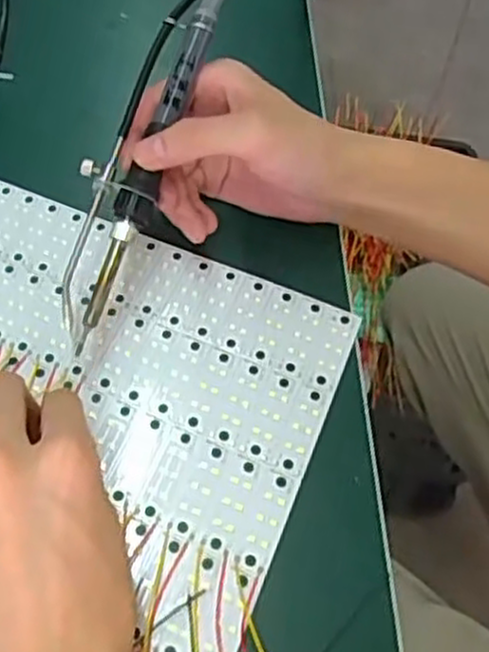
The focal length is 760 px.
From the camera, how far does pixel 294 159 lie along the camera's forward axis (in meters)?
0.371

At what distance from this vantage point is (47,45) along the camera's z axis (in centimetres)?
49.8

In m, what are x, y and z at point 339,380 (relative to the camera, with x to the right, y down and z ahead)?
(0.046, 0.025, 0.385)

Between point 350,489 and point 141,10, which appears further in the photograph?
point 141,10

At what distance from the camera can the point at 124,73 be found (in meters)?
0.498

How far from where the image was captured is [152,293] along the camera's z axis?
1.319 ft

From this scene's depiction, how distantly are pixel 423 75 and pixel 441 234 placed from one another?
1.383 m

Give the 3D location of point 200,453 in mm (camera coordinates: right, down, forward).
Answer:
(-21, 58, 363)

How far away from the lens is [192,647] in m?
0.324

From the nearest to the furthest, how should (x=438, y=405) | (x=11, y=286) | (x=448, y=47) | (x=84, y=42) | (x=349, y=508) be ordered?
(x=349, y=508)
(x=11, y=286)
(x=84, y=42)
(x=438, y=405)
(x=448, y=47)

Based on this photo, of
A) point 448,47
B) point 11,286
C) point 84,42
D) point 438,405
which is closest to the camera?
point 11,286

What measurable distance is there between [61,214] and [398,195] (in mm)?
186

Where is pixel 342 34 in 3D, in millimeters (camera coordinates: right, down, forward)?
(208, -618, 1574)

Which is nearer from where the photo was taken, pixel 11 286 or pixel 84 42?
pixel 11 286

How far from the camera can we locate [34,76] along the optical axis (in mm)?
483

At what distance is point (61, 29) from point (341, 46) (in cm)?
119.3

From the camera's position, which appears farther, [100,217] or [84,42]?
[84,42]

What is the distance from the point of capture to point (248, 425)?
371 mm

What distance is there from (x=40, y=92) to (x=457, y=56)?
1.367 meters

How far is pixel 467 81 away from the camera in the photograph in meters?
1.606

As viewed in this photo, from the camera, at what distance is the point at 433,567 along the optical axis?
3.546 ft

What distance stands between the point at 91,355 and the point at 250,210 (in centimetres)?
12.5

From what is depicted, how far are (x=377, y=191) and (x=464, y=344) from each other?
275 mm
